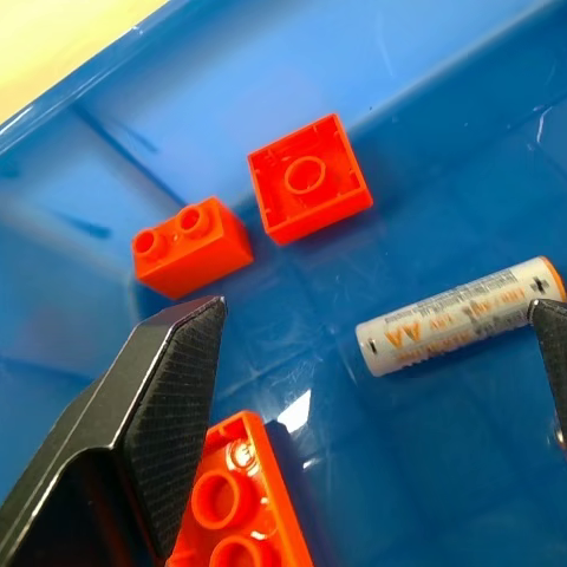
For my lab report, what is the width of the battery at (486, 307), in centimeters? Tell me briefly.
For the battery at (486, 307), the width is 1.4 centimeters.
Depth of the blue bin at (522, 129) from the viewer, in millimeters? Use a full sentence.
In camera coordinates, the blue bin at (522, 129) has a depth of 142 millimeters.
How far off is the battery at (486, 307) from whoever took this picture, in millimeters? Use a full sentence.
The distance between the lens and the battery at (486, 307) is 113 millimeters.
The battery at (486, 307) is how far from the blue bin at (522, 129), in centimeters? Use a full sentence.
A straight line from the blue bin at (522, 129) to the battery at (486, 307) would be 6.5 centimeters long.
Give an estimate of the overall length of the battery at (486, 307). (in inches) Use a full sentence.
In the real world, the longest dimension of the battery at (486, 307) is about 2.0 inches.
